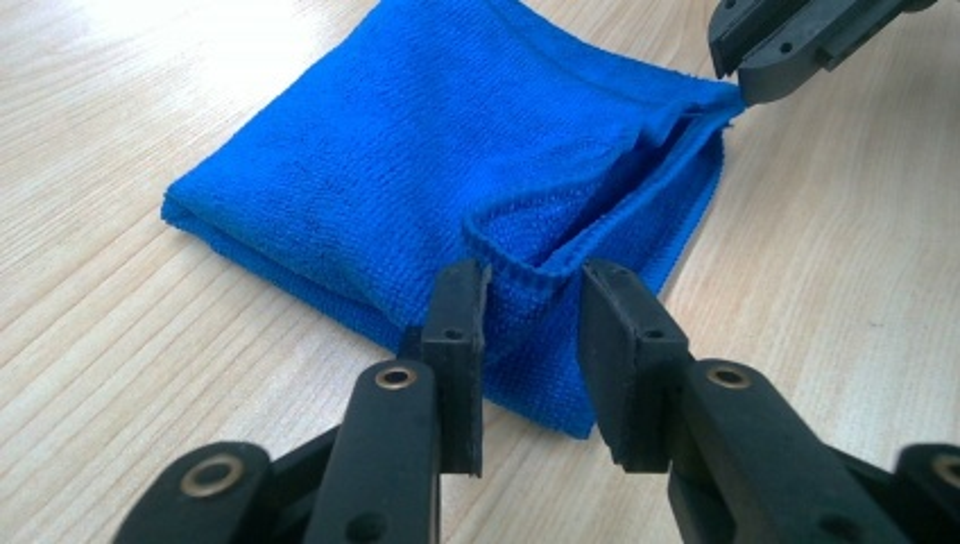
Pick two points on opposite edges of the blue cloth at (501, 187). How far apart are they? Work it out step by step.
Actual span: about 14.2 cm
Edges: (295, 82), (668, 272)
Apparent span = sqrt((668 - 295)^2 + (272 - 82)^2) = 419 px
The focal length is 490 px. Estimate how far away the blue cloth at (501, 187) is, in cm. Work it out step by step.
Depth = focal length * actual span / apparent span = 490 * 14.2 / 419 = 16.6 cm
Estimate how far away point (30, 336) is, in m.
0.144
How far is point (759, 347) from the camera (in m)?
0.153
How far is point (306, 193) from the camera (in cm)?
14.4
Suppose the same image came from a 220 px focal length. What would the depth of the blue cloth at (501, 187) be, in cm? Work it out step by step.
Depth = focal length * actual span / apparent span = 220 * 14.2 / 419 = 7.5 cm
